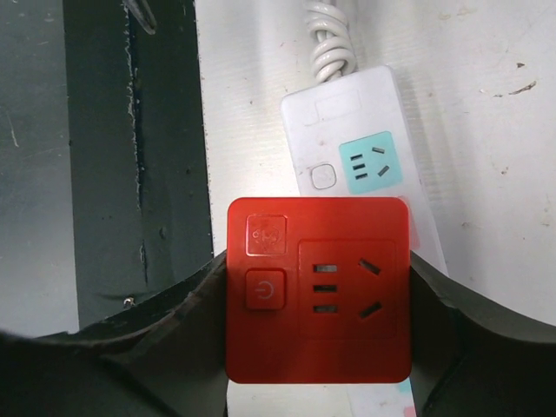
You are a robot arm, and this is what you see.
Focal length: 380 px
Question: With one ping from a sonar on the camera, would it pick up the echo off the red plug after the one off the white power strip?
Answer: no

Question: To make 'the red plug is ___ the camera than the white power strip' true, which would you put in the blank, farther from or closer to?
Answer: closer to

